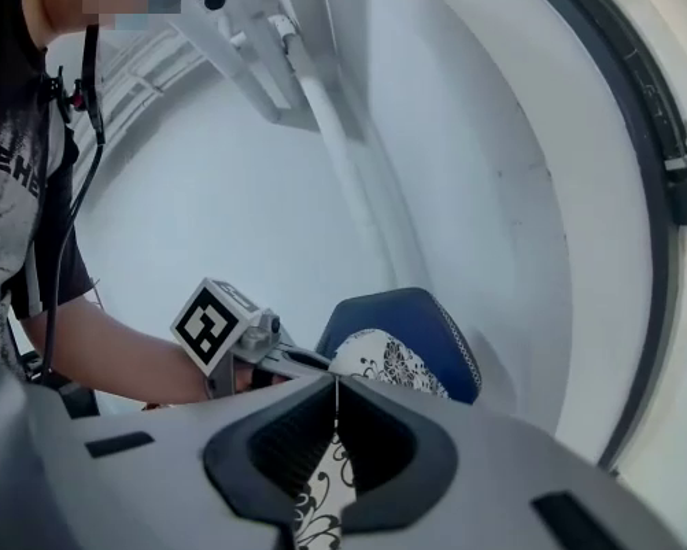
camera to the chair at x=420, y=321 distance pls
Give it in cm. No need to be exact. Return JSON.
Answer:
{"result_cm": 45}
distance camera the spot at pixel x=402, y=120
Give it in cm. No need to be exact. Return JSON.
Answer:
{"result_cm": 53}
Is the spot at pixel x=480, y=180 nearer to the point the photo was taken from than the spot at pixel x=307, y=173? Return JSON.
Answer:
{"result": true}
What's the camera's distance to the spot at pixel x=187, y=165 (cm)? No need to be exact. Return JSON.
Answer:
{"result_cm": 130}
